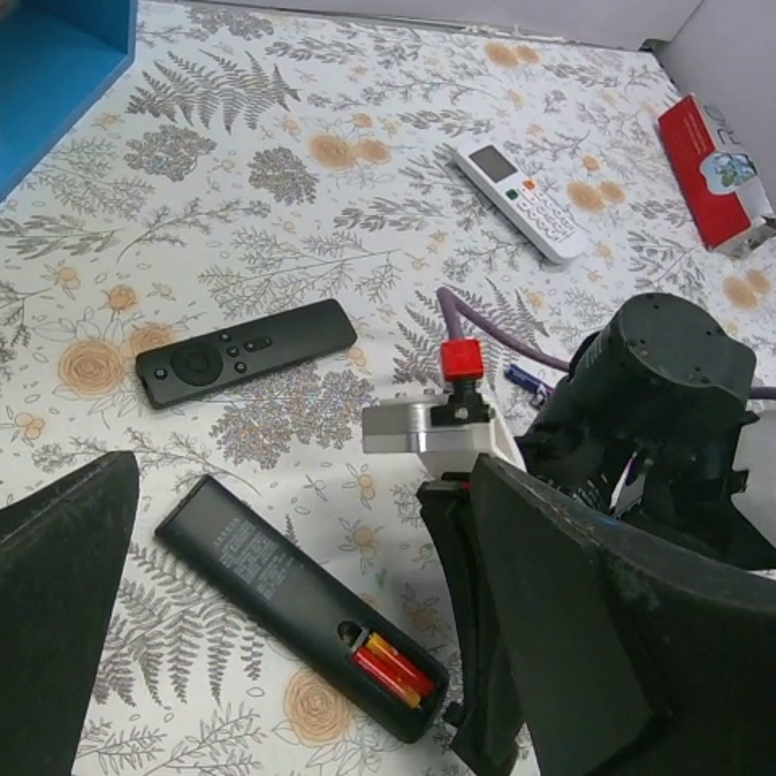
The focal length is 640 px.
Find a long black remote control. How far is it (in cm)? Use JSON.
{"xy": [202, 364], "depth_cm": 40.0}
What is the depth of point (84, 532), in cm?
11.7
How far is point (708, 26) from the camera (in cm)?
77.9
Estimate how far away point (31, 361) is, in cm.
38.3
